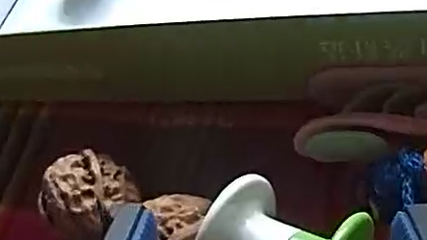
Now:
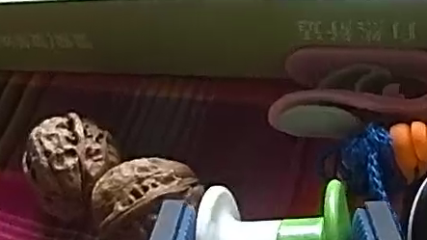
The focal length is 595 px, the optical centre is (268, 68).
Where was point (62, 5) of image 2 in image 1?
[67, 35]
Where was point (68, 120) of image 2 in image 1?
[84, 157]
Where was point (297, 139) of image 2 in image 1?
[325, 165]
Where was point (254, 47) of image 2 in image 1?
[274, 70]
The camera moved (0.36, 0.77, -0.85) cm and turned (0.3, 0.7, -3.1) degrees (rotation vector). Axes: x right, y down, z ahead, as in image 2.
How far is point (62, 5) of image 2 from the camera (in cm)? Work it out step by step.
Match in image 1: (67, 35)
Lens distortion: too large to triangulate
Depth ≈ 17.9 cm
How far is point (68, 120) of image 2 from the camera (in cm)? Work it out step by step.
Match in image 1: (84, 157)
Lens distortion: too large to triangulate
Depth ≈ 16.5 cm
